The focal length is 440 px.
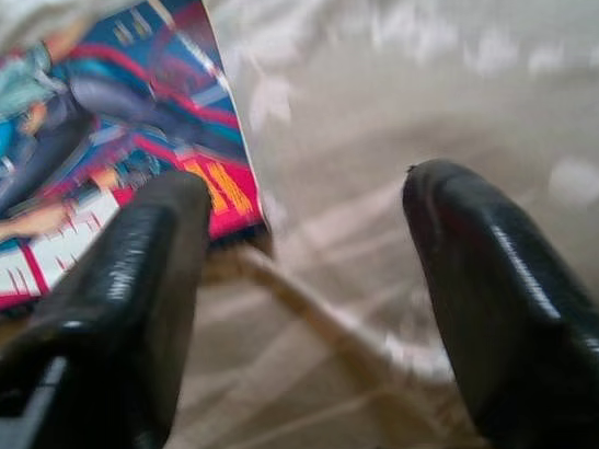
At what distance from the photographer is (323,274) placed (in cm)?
17.7

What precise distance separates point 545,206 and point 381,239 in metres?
0.067

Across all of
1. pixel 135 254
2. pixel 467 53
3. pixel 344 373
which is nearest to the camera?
pixel 135 254

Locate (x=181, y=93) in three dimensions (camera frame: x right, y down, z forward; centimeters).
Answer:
(-5.8, -6.3, 21.1)

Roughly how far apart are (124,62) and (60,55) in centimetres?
4.1

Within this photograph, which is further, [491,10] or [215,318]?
[491,10]

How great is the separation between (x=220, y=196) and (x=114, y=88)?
0.091 metres

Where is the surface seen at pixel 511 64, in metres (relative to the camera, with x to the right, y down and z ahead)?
(0.099, -0.075, 0.201)

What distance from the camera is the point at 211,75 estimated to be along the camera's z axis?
212mm

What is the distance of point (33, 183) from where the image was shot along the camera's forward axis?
204 mm

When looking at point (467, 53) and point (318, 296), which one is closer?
point (318, 296)

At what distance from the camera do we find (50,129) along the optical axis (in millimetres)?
217

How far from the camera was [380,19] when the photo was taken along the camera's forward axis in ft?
0.740

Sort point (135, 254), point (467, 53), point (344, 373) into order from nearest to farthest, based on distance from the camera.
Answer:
1. point (135, 254)
2. point (344, 373)
3. point (467, 53)

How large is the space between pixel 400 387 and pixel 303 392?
3.9cm

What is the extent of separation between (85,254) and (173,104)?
16.1 centimetres

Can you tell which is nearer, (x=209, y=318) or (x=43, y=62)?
(x=209, y=318)

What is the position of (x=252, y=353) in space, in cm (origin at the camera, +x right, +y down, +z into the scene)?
(-1.9, 5.2, 17.6)

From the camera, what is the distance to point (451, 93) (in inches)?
7.88

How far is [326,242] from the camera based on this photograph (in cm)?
18.1

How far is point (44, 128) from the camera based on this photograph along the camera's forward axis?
0.218 metres

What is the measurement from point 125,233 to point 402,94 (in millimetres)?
169

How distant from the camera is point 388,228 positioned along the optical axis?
18.0 centimetres
